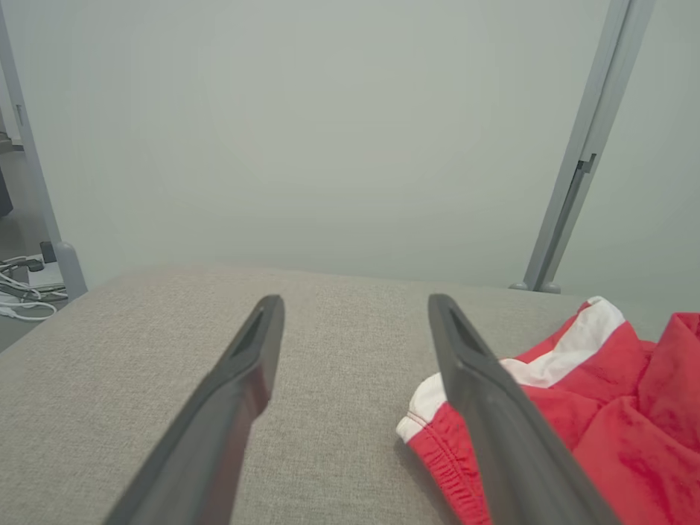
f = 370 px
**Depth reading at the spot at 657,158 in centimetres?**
About 63.8 cm from the camera.

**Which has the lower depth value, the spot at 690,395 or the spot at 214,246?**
Going with the spot at 690,395.

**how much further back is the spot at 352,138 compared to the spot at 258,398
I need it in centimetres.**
That's about 57.1 cm.

